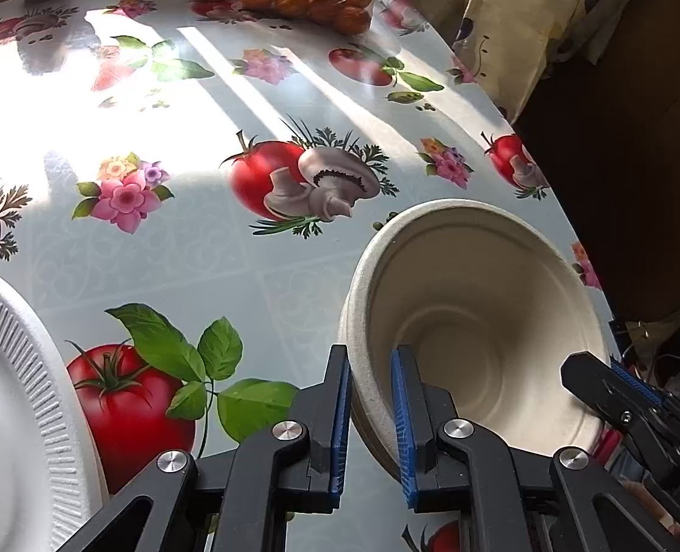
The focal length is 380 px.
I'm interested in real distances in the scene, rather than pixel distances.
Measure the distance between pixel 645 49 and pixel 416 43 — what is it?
721 millimetres

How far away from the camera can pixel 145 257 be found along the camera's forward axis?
17.2cm

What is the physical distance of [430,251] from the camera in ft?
0.54

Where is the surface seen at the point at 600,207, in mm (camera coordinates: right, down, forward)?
(666, -170, 781)

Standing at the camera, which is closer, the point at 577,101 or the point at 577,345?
the point at 577,345

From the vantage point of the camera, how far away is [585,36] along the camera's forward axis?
0.65 meters

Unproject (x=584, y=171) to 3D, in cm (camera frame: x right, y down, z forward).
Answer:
(63.2, -27.0, 79.8)

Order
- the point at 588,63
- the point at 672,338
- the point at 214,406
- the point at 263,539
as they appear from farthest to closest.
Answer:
the point at 672,338, the point at 588,63, the point at 214,406, the point at 263,539

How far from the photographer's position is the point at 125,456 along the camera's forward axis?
12.8 cm

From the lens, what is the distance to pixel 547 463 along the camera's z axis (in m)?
0.07

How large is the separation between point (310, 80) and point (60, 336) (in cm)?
26.9

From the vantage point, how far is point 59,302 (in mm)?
144

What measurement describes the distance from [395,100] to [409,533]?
338 mm

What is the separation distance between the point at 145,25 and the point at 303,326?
0.31 meters

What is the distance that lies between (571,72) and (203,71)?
95.1cm

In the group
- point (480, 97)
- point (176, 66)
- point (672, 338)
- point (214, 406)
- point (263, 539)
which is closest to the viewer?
point (263, 539)

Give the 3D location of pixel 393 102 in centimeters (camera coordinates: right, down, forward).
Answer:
(4.7, -16.0, 31.8)

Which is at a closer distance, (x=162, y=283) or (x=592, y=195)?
(x=162, y=283)

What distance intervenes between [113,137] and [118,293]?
4.24 inches

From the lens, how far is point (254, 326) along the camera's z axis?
0.587ft

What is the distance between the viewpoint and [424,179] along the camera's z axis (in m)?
0.28

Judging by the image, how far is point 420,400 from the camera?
0.09 meters

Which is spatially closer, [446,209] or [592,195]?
[446,209]
